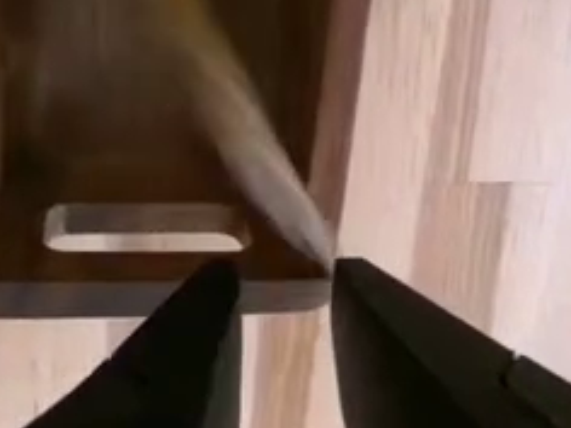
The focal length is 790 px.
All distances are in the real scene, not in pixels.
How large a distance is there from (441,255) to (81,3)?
0.12 m

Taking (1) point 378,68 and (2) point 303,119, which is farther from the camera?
(1) point 378,68

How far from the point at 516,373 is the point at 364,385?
0.071 ft

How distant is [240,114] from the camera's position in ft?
0.61

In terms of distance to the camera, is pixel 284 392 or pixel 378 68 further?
pixel 284 392

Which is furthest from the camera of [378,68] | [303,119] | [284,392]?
[284,392]

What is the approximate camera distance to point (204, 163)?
0.621ft

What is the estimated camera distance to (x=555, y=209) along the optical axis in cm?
23.5

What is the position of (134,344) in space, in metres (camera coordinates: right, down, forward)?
(-0.015, 0.013, 0.078)

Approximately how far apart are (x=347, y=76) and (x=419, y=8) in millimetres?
55

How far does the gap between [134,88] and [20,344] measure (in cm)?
8.3

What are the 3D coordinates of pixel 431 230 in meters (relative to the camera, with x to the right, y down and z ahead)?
(0.041, 0.004, 0.229)

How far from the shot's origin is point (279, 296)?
0.489 ft

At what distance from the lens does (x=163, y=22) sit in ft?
0.58

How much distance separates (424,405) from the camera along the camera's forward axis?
0.07m

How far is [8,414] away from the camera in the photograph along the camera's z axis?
22.5 cm

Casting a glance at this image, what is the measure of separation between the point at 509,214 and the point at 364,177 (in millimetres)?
47

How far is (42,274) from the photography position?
140 mm

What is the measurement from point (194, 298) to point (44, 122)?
0.11 metres

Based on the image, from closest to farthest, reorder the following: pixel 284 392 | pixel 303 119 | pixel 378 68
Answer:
pixel 303 119 < pixel 378 68 < pixel 284 392

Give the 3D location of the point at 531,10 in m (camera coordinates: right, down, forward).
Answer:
(0.063, -0.053, 0.205)

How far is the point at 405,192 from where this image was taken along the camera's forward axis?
222 millimetres
